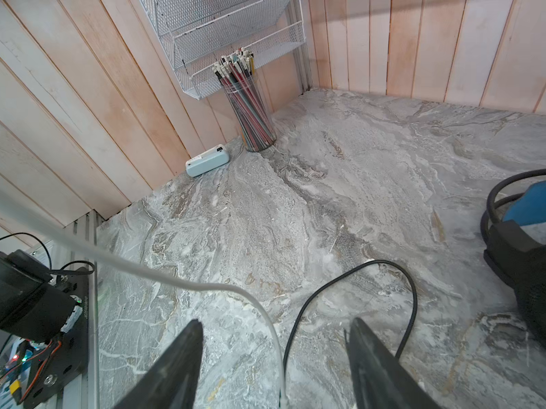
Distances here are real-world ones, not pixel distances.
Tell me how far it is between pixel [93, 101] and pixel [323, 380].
660 millimetres

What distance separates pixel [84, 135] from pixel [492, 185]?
773 millimetres

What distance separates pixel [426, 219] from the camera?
294 millimetres

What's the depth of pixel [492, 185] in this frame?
299 millimetres

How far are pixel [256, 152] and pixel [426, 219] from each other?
373 millimetres

